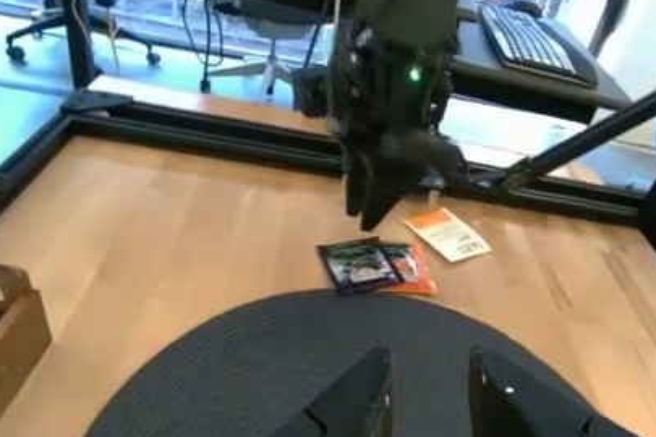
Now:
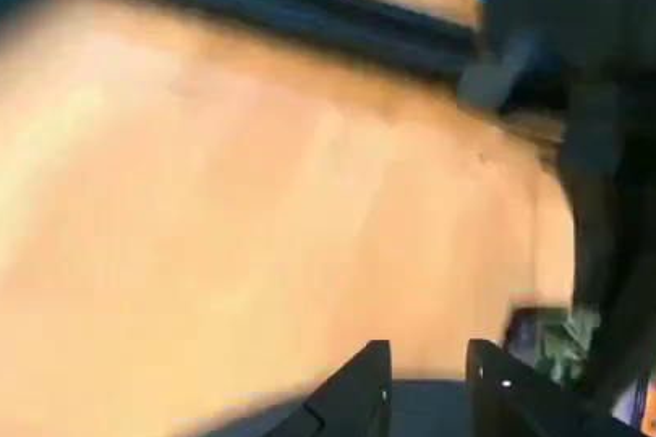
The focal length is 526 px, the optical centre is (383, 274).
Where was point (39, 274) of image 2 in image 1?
[111, 275]
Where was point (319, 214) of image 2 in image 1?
[254, 238]
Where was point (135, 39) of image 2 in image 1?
[123, 161]
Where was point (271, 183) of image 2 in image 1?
[224, 226]
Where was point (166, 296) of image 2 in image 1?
[181, 279]
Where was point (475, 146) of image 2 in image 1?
[335, 199]
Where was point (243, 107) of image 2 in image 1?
[198, 191]
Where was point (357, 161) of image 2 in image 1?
[269, 212]
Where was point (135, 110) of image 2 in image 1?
[136, 198]
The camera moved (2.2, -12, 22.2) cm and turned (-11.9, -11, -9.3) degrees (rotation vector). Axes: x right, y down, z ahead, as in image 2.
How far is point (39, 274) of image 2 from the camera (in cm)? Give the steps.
Same point in image 1: (111, 275)
Lens distortion: small
With the camera's turn undone = (111, 275) rotated by (11.9, 11, 9.3) degrees = (235, 134)
Parallax in x = 235 - 39 = 196 px
Pixels from centre = 235 - 383 = -148 px
Depth = (focal length * move right - pixels from centre * move ahead) / parallax = (526 * 2.2 - (-148) * 22.2) / 196 = (1157.2 - (-3285.6)) / 196 = 4442.8 / 196 = 22.7 cm
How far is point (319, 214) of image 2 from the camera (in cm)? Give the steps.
Same point in image 1: (254, 238)
Lens distortion: small
With the camera's turn undone = (254, 238) rotated by (11.9, 11, 9.3) degrees = (371, 115)
Parallax in y = 115 - 214 = -99 px
Pixels from centre = 115 - 274 = -159 px
Depth = (focal length * move down - pixels from centre * move ahead) / parallax = (526 * (-12) - (-159) * 22.2) / (-99) = (-6312 - (-3529.8)) / (-99) = -2782.2 / (-99) = 28.1 cm
